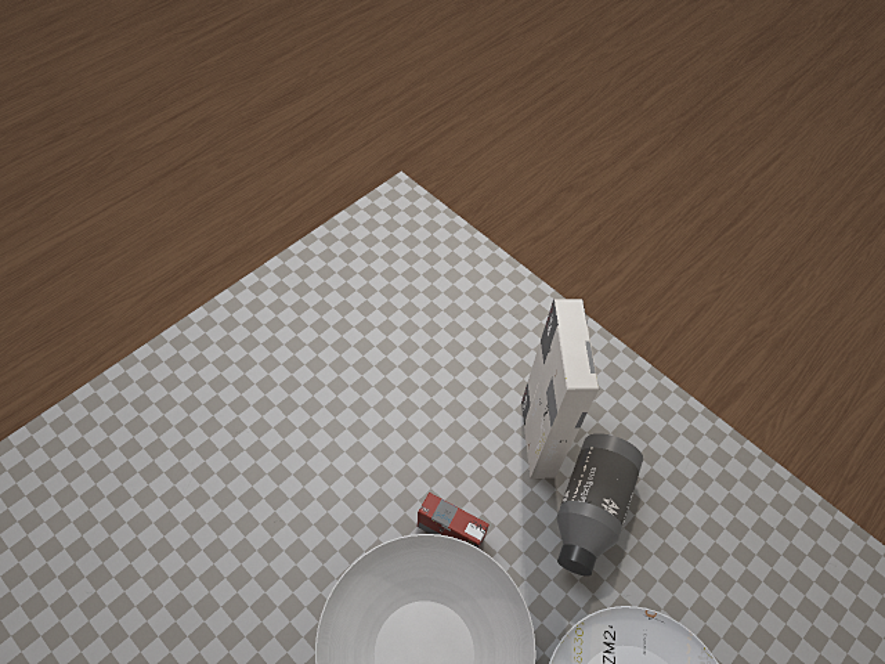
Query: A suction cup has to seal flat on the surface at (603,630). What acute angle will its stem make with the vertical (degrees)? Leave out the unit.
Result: 31
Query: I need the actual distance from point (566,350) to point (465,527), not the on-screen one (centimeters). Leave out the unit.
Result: 17.8
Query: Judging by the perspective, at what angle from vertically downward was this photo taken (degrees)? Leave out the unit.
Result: 33
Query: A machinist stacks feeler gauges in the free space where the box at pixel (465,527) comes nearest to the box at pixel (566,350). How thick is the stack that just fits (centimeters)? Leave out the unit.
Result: 7.2
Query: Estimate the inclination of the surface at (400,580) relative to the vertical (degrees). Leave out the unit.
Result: 47
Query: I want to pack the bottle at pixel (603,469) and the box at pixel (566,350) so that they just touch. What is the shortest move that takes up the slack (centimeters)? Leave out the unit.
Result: 1.2
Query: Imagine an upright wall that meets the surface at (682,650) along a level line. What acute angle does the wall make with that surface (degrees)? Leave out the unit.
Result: 59
